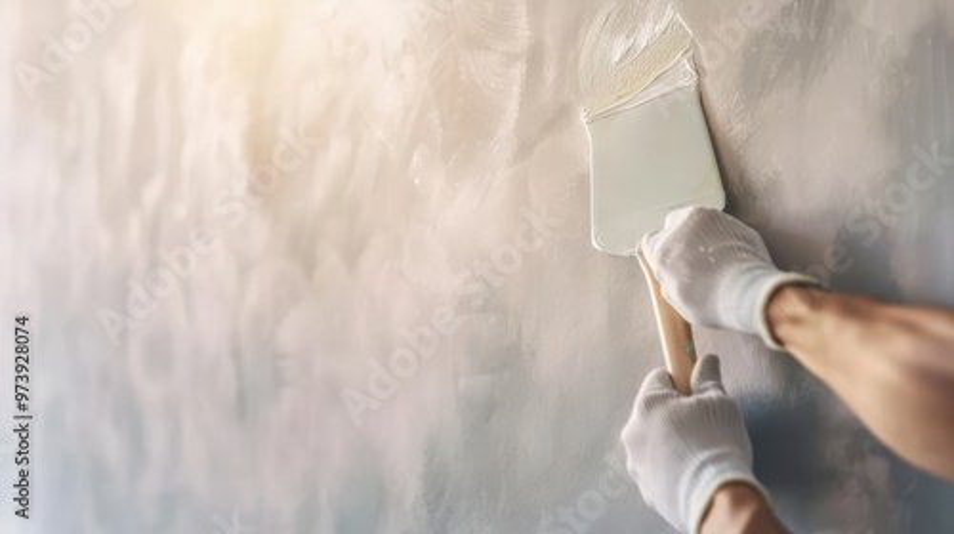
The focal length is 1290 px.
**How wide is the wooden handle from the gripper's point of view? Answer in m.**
0.022 m.

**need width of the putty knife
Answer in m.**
0.087 m.

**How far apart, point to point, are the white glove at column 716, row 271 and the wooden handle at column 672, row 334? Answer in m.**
0.068 m.

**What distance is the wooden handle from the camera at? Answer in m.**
0.876 m.

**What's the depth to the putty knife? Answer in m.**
0.909 m.

